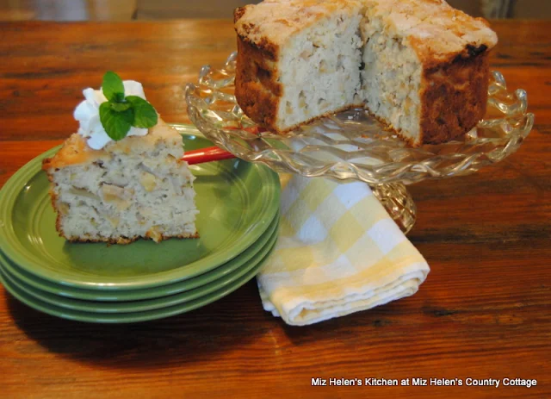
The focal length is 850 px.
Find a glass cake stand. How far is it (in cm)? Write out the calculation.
Location: (359, 140)
Edges: (191, 120), (514, 151)
Size in the image = sqrt((514 - 191)**2 + (151 - 120)**2) = 324 px
True size ~ 25.3 cm
Depth = focal length * true size / size in the image = 850 * 25.3 / 324 = 66.4 cm
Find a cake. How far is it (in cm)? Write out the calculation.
Location: (121, 183)
Edges: (44, 161), (194, 204)
Size in the image = sqrt((194 - 44)**2 + (204 - 161)**2) = 156 px
True size ~ 11.4 cm
Depth = focal length * true size / size in the image = 850 * 11.4 / 156 = 62.1 cm
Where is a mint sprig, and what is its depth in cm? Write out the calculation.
Location: (123, 109)
Edges: (103, 75), (140, 127)
Size in the image = sqrt((140 - 103)**2 + (127 - 75)**2) = 64 px
True size ~ 4.6 cm
Depth = focal length * true size / size in the image = 850 * 4.6 / 64 = 61.1 cm
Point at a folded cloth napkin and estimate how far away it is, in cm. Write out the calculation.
Location: (336, 253)
Edges: (262, 269), (411, 245)
Size in the image = sqrt((411 - 262)**2 + (269 - 245)**2) = 151 px
True size ~ 10.9 cm
Depth = focal length * true size / size in the image = 850 * 10.9 / 151 = 61.4 cm
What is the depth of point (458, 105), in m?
0.676
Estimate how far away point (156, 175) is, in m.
0.622
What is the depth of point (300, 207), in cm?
66.6
